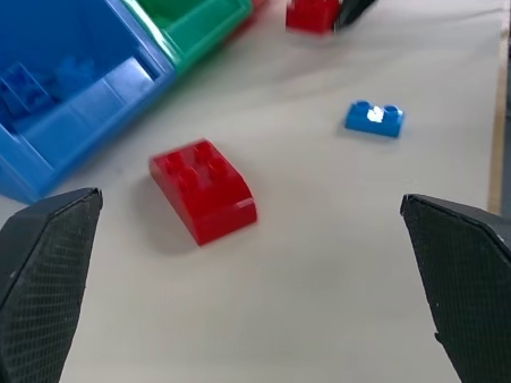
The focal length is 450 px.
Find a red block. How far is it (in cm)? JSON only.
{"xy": [210, 194], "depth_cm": 20.6}
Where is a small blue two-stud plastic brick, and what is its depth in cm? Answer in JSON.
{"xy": [365, 117], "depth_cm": 25.6}
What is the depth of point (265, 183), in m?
0.23
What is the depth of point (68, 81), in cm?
28.8
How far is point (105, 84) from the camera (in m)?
0.24
